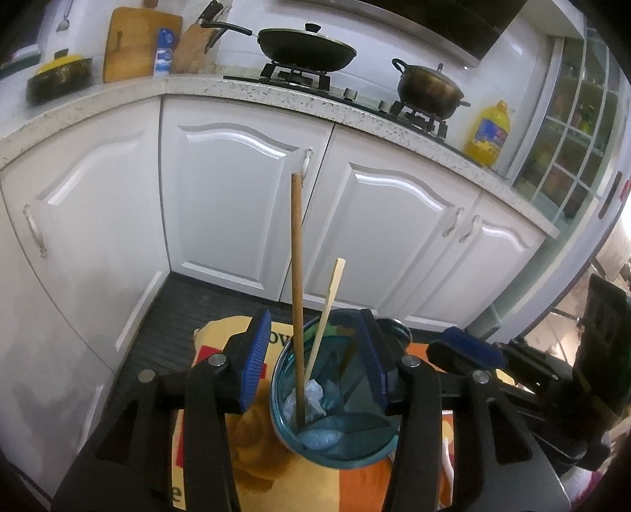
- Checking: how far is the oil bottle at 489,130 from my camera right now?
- 29.5 inches
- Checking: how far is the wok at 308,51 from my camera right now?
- 20.1 inches
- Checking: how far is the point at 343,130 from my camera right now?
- 19.5 inches
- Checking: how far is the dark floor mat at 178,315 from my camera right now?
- 30.5 inches
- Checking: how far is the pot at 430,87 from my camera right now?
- 22.1 inches
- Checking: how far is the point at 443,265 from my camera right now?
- 28.8 inches
